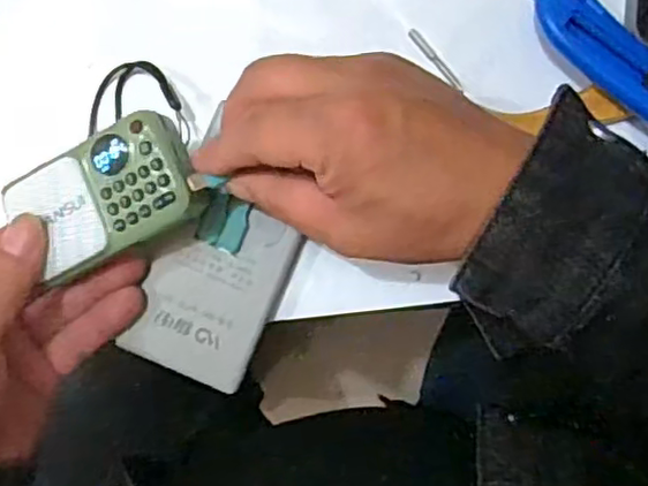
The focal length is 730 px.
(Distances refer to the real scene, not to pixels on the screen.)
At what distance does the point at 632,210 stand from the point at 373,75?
0.113 m

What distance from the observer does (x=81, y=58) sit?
398 millimetres

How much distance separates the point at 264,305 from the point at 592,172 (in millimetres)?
169

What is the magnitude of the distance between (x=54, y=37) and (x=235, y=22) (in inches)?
4.00

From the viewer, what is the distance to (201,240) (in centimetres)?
37.2

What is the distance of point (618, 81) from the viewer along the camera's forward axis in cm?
36.2

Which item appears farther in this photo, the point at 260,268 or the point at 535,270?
the point at 260,268

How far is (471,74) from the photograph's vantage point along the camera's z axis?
0.386m

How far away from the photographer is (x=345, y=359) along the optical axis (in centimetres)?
109.1

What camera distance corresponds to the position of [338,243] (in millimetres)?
302

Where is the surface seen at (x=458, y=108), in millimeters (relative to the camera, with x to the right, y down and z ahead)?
(57, -58, 302)

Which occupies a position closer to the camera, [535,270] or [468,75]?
[535,270]

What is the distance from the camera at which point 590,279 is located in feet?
0.924

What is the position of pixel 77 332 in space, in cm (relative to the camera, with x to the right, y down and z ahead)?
(-11.9, 4.1, 35.8)

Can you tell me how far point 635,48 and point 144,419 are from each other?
1.305 feet

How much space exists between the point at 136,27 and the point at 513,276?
25.2 centimetres

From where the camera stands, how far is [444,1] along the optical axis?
392mm

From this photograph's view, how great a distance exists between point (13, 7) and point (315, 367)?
786mm

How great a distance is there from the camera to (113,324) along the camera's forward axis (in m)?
0.361

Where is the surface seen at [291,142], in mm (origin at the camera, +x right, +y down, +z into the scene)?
(-13, -40, 278)

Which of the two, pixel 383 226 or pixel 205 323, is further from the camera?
pixel 205 323
